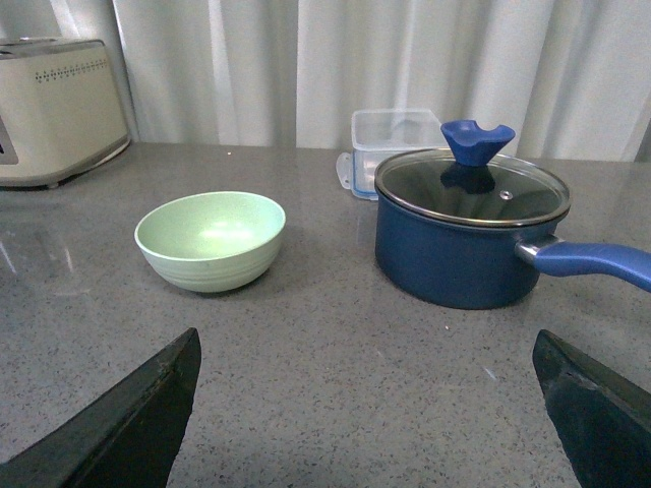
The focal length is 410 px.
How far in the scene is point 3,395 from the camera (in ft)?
0.90

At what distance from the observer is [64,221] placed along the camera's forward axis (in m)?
0.50

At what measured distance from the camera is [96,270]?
0.40m

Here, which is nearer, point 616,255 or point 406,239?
point 616,255

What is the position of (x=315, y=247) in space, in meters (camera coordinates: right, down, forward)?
(-0.011, -0.001, 0.442)

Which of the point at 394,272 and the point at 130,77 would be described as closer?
the point at 394,272

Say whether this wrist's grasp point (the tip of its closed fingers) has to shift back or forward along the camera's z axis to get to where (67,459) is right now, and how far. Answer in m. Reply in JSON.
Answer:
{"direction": "back", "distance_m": 0.040}

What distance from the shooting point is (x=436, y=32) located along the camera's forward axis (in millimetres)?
624

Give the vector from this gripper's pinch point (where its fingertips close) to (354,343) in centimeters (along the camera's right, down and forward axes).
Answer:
(1.4, 5.1, 21.6)

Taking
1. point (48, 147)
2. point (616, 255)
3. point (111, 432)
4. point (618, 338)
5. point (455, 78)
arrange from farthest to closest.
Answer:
point (455, 78)
point (48, 147)
point (618, 338)
point (616, 255)
point (111, 432)

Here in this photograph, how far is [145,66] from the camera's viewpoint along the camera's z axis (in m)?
0.69

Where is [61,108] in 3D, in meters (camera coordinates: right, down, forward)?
(-0.378, -0.201, 0.574)

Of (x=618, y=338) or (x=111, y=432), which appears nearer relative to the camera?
(x=111, y=432)

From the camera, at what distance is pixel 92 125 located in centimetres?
64.2

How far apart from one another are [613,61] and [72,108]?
828mm

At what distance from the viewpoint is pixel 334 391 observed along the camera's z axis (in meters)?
0.28

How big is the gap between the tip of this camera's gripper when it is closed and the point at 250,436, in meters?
0.18

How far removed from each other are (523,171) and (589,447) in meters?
0.34

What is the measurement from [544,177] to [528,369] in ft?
0.58

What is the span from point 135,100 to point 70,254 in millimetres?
414

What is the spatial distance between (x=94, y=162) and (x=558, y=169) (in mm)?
758

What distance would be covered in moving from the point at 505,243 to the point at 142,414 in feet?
0.96

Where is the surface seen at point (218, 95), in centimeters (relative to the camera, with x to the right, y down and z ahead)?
(-19.4, -27.7, 72.5)

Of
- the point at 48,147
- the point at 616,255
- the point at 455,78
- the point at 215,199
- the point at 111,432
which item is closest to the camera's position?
the point at 111,432

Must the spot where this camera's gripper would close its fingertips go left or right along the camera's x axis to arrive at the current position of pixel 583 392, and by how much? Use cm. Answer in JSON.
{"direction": "right", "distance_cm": 4.5}

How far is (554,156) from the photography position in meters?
0.72

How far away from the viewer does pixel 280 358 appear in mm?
303
